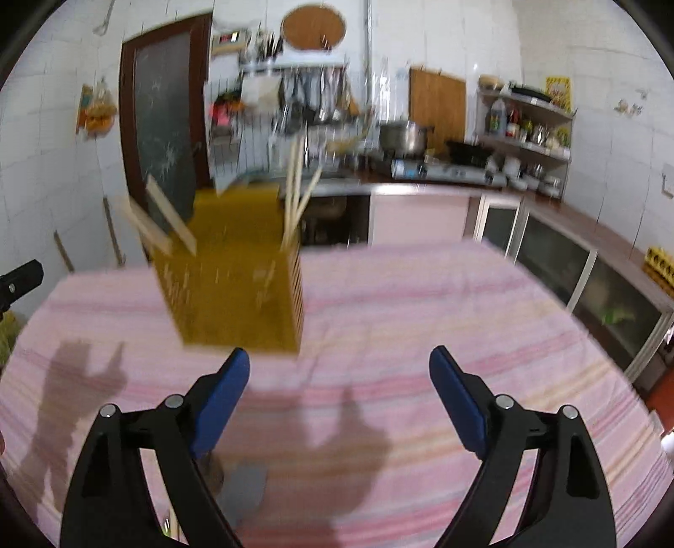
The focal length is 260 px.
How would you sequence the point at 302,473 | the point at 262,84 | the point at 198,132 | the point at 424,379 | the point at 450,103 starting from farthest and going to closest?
1. the point at 450,103
2. the point at 198,132
3. the point at 262,84
4. the point at 424,379
5. the point at 302,473

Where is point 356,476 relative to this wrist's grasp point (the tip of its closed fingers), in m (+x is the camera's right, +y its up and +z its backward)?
(0.014, -0.123, -0.034)

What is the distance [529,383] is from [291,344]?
274mm

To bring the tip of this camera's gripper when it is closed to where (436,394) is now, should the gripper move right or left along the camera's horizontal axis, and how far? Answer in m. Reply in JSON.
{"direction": "right", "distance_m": 0.097}

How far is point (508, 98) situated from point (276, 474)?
6.696 ft

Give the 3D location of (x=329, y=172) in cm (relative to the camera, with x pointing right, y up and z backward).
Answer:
(-4.1, 51.6, -121.4)

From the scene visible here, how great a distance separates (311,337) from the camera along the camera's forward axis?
0.301 meters

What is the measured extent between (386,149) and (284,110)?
22.97 inches

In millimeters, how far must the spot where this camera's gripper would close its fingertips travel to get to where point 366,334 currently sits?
177

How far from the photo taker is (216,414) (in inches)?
2.92

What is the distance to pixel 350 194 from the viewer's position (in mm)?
1124

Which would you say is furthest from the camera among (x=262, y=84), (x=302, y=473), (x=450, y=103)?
(x=450, y=103)

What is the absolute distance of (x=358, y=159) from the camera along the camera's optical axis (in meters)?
1.357

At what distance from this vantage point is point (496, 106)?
4.015 ft

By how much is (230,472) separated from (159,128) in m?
1.747

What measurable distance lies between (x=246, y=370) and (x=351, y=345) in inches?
7.64

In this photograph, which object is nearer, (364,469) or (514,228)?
(364,469)

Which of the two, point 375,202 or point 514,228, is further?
point 514,228

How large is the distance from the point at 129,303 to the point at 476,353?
0.522 m

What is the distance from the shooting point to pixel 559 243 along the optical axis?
959 millimetres

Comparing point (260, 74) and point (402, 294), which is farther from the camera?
point (260, 74)

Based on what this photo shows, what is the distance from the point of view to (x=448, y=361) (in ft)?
0.313

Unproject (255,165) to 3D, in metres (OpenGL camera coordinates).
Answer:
(-0.482, 0.650, -1.362)

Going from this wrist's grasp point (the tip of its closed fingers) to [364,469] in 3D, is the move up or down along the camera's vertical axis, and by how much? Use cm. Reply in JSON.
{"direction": "down", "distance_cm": 12.0}

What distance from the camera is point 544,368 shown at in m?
0.226

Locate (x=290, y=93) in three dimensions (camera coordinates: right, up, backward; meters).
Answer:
(-0.254, 0.990, -1.134)

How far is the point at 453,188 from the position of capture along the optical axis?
1.048m
